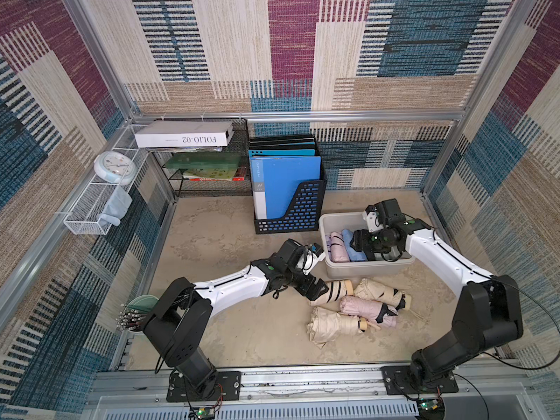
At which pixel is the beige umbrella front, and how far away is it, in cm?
(324, 325), 79.6 cm
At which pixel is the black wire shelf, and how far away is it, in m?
(193, 172), 1.026 m
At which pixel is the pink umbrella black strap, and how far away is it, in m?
(383, 315), 0.823 m
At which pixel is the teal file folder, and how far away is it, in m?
(255, 152), 0.941 m
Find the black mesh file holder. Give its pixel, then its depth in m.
(306, 214), 1.007 m
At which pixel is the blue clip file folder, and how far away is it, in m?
(275, 180), 0.942 m
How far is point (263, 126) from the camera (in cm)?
101.4
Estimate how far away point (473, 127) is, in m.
0.956
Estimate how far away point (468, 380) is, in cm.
74.0
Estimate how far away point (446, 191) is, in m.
1.123
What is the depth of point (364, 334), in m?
0.832
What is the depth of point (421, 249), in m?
0.583
